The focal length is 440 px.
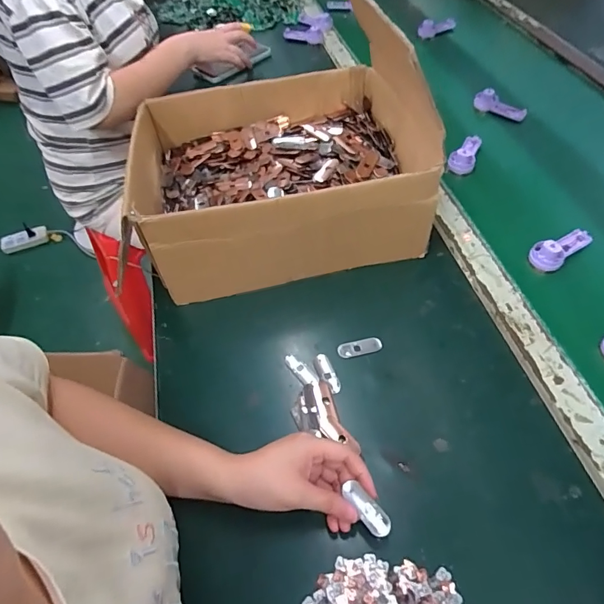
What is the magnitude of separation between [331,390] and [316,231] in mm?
185

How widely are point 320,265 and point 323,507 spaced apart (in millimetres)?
289

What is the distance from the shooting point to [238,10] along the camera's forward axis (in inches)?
40.19

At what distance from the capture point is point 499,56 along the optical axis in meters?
1.003

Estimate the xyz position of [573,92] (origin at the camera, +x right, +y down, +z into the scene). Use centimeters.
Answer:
(52.7, -40.7, 85.4)

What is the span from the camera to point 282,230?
1.662 ft

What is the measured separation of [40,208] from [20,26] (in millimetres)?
1256

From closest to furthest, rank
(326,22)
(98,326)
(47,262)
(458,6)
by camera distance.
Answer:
(326,22) < (458,6) < (98,326) < (47,262)

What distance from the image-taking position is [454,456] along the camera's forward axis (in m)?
0.429

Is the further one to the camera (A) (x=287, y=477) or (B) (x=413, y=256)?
(B) (x=413, y=256)

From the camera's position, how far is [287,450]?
0.384 m

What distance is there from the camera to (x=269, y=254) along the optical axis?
20.88 inches

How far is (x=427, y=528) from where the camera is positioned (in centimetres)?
39.3

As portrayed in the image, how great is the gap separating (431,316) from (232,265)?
0.812 ft

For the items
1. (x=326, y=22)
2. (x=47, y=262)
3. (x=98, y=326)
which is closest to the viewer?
(x=326, y=22)

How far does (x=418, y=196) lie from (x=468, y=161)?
0.236 meters

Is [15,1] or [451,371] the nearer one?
[451,371]

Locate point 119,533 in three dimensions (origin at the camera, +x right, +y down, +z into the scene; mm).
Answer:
(-112, 143, 271)

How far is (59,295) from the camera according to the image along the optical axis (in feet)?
4.923

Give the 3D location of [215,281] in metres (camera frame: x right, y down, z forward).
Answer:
(-0.108, -0.025, 0.546)

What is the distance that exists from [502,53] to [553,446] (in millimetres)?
933

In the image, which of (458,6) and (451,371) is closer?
(451,371)

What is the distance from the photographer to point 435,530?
0.392 meters
